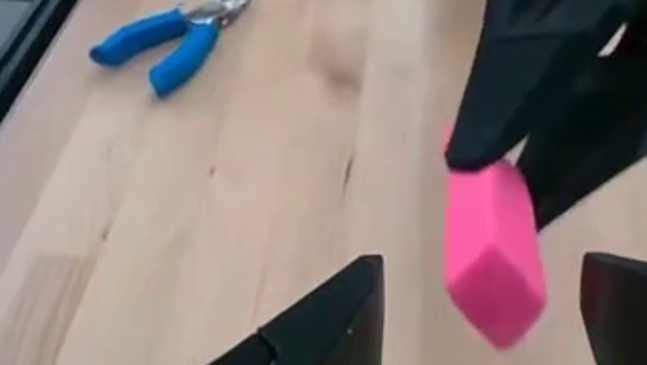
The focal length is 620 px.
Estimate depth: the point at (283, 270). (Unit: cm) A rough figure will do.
37

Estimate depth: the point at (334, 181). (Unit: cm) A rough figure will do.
41

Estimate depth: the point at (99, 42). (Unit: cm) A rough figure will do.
50

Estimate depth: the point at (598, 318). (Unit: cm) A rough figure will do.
10

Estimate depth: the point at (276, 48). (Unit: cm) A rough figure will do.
50

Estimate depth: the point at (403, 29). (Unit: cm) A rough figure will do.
52

